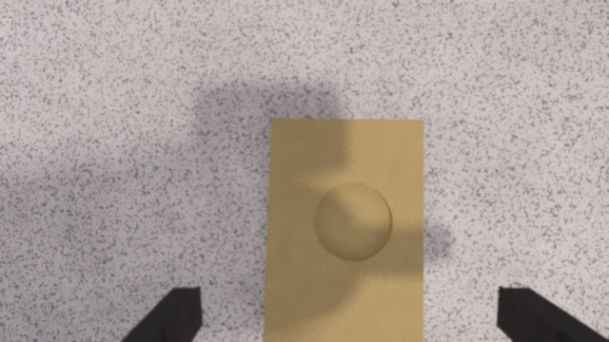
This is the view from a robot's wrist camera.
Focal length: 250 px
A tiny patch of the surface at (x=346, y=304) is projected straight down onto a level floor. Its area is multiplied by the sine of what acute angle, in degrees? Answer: About 90 deg
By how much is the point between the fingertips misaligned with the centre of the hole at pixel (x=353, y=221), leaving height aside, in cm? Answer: About 2.2 centimeters
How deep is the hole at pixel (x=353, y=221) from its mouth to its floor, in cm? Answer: About 0.3 centimeters
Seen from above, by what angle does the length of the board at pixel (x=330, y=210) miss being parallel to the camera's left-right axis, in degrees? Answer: About 88 deg
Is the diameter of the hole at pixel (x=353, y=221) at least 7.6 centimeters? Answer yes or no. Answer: No
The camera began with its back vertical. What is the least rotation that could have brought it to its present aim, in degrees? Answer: About 86 deg
